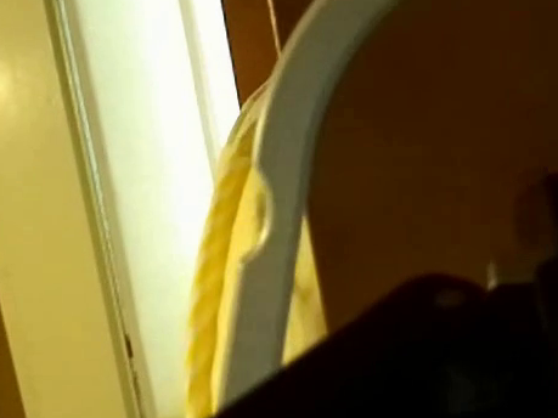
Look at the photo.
Depth estimate for point [433, 119], please. I need it in centimeters. Answer in JSON.
Answer:
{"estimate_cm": 19.5}
Need depth of point [49, 286] from the camera. I need it in centimeters. Answer in JSON.
Answer:
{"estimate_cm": 149.0}
How long would a straight line from point [484, 388] to point [49, 286] be (centimeters)? Answer in JSON.
Answer:
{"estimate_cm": 142.2}
Range to point [392, 174] (centimeters)? Answer in JSON.
Answer:
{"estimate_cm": 19.8}
Find the real distance, not the image one, between point [58, 62] and point [24, 51]. I need it in centimeters. Answer in JSON.
Answer:
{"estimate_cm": 5.0}
Range to point [58, 62] (centimeters)? Answer in JSON.
Answer:
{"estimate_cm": 141.0}
Please report the distance between the lens and point [484, 388]. I need it in centimeters. Answer in JSON.
Answer:
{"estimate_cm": 12.0}
So how far away from us is point [430, 178] in this picture (centimeters)? Answer in JSON.
Answer:
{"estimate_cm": 19.8}
